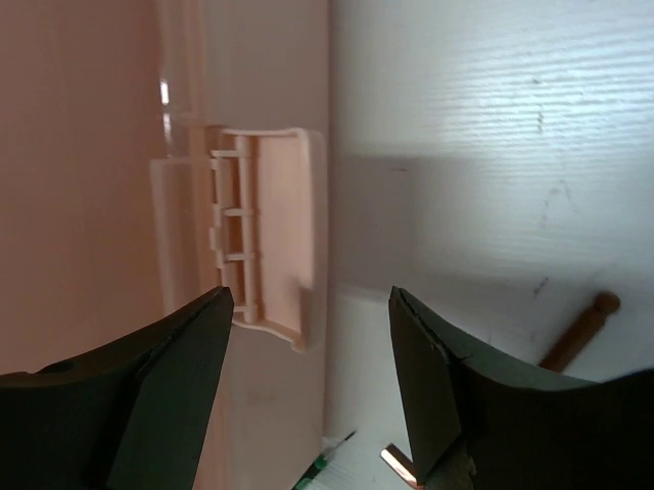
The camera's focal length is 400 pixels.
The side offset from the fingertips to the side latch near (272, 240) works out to 0.016 meters left.
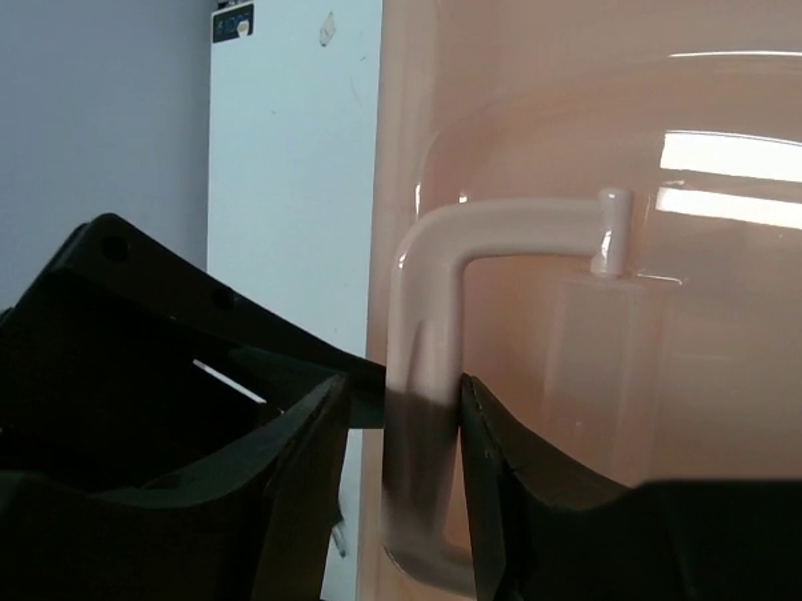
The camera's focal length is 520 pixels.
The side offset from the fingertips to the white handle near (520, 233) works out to 0.030 meters right.
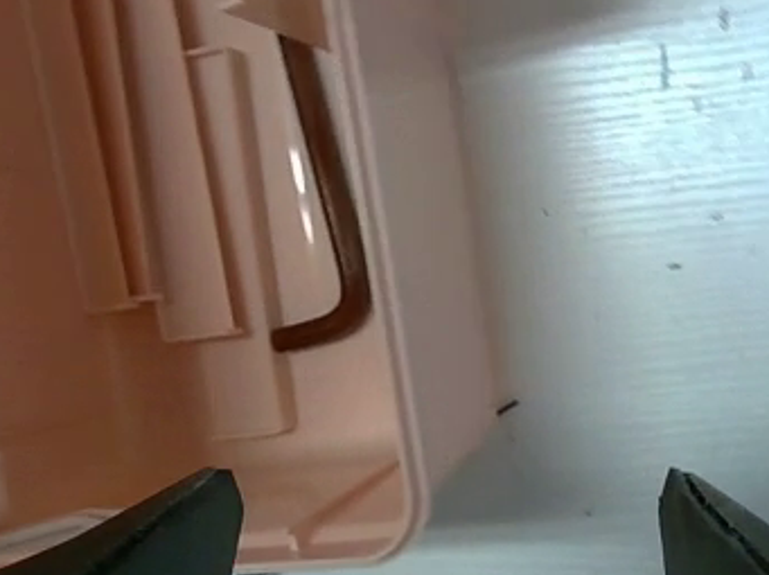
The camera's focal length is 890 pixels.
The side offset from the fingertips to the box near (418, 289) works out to 0.014 meters left.
